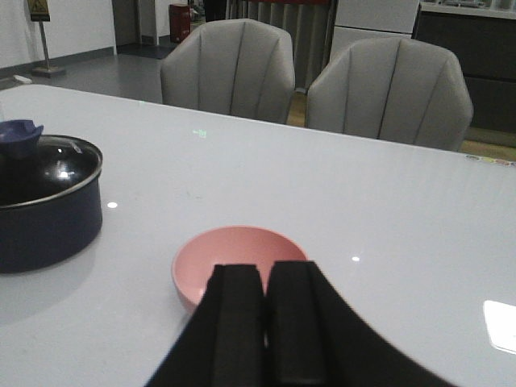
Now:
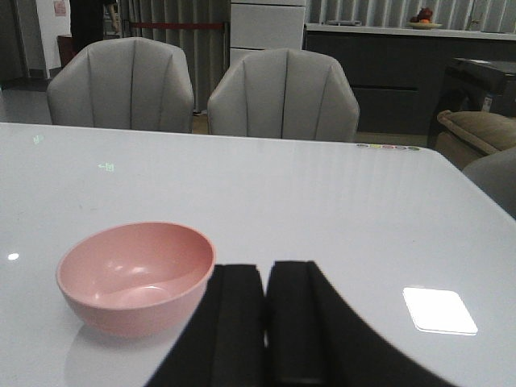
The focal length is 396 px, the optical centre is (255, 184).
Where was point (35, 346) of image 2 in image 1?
[146, 326]
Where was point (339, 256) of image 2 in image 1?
[434, 286]
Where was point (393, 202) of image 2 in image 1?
[502, 231]
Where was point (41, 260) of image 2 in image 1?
[153, 243]
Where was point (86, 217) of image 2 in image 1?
[191, 205]
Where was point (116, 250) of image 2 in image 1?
[219, 249]
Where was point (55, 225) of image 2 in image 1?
[165, 210]
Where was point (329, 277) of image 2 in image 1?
[420, 308]
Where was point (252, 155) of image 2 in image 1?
[349, 156]
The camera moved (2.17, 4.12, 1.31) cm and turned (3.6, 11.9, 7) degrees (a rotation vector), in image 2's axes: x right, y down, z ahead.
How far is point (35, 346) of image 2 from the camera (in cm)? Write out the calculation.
Same point in image 1: (146, 326)
Lens distortion: small
Corrected for the turn = (146, 326) rotated by (-3.6, -11.9, -7) degrees = (69, 387)
Parallax in y = 387 − 346 = 41 px
Pixels from centre = 387 − 184 = 203 px
Depth = (focal length × move down − pixels from centre × move ahead) / parallax = (396 × 4.12 − 203 × 1.31) / 41 = (1631.52 − 265.93) / 41 = 1365.59 / 41 = 33.3 cm
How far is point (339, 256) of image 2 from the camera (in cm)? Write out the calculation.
Same point in image 1: (434, 286)
Lens distortion: small
Corrected for the turn = (434, 286) rotated by (-3.6, -11.9, -7) degrees = (356, 288)
Parallax in y = 288 − 256 = 32 px
Pixels from centre = 288 − 184 = 104 px
Depth = (focal length × move down − pixels from centre × move ahead) / parallax = (396 × 4.12 − 104 × 1.31) / 32 = (1631.52 − 136.24) / 32 = 1495.28 / 32 = 46.7 cm
